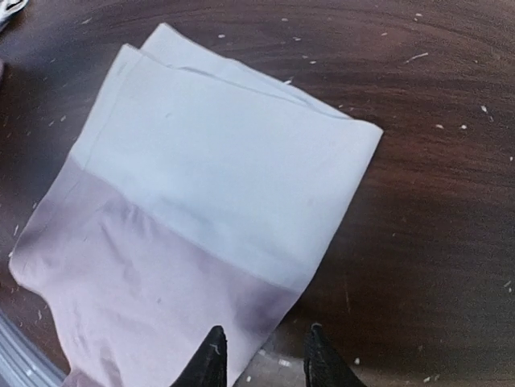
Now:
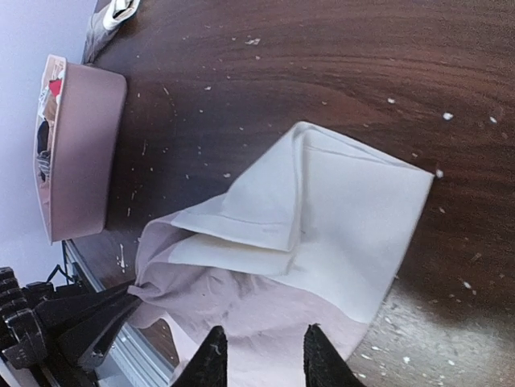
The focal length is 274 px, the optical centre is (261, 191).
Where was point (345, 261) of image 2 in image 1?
[111, 166]
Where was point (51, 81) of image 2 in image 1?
out of view
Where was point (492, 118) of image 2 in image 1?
[221, 35]
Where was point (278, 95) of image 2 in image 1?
[89, 55]
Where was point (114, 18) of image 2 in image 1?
[6, 10]
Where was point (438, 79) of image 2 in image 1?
[187, 19]
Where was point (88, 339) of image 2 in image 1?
out of view
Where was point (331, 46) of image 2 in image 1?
[127, 15]
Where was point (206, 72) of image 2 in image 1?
[54, 48]
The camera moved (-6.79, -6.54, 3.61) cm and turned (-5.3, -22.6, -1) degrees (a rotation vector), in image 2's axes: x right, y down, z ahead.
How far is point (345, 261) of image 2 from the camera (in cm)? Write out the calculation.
Same point in image 1: (111, 166)
Lens distortion: too large to triangulate
Depth ≈ 12.9 cm
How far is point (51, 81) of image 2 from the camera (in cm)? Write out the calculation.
Same point in image 1: out of view, so can't triangulate
Depth ≈ 23.9 cm
